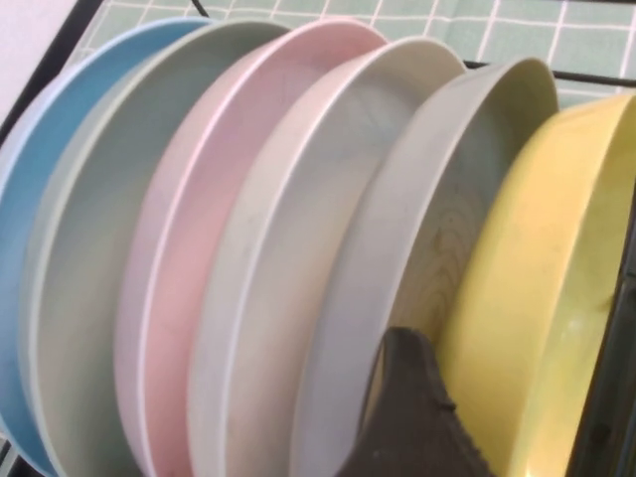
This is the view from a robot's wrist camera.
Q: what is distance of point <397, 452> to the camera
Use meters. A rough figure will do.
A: Around 0.07 meters.
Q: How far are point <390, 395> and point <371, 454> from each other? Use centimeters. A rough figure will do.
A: Roughly 2 centimeters in a straight line.
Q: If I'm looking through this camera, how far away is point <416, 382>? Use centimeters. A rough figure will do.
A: It's 9 centimeters away.
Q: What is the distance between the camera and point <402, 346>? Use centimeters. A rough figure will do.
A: Approximately 10 centimeters.
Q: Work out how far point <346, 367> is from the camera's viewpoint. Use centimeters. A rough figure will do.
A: The camera is 11 centimeters from point <346, 367>.
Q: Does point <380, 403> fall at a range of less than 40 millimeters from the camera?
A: nope
